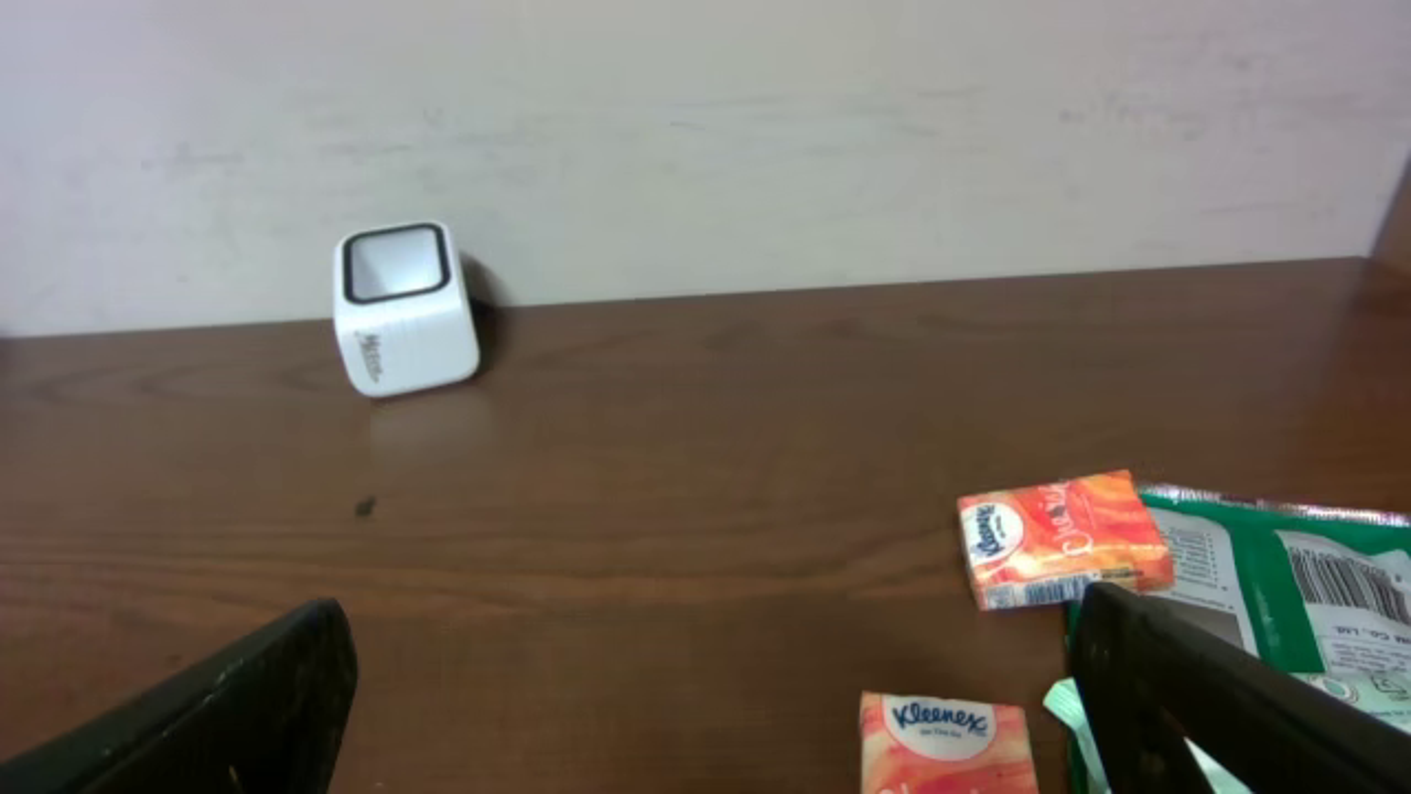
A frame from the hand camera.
Do you know how wide the small white box is (cm)? -> 8.7
Tell me which of the barcoded green packet and the small white box is more distant from the lens. -> small white box
What is the longest dimension of the small white box (cm)? -> 12.3
